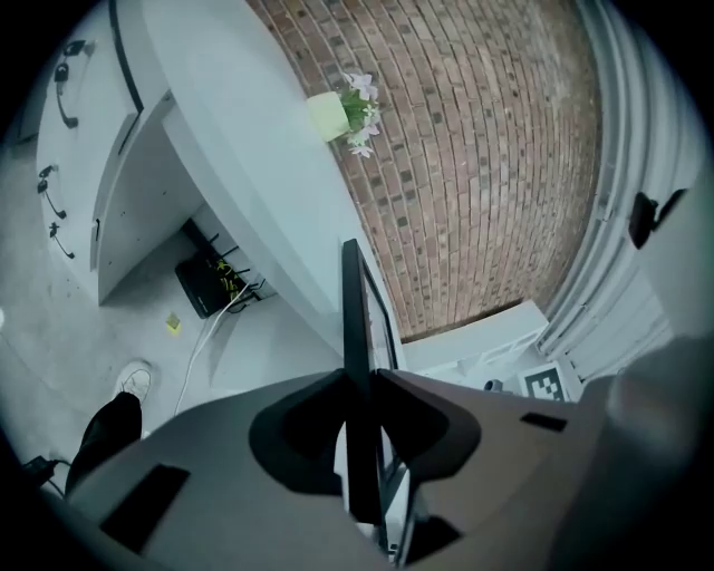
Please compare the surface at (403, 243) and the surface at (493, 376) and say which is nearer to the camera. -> surface at (403, 243)
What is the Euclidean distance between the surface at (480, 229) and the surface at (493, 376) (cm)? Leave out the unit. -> 201.0
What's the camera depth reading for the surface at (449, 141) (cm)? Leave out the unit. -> 46.1
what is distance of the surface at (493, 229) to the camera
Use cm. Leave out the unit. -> 70.3
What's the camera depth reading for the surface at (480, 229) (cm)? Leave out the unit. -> 70.4
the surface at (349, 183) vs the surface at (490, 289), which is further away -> surface at (490, 289)
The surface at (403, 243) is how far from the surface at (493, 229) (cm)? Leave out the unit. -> 50.2
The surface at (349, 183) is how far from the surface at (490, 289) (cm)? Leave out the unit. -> 112.8
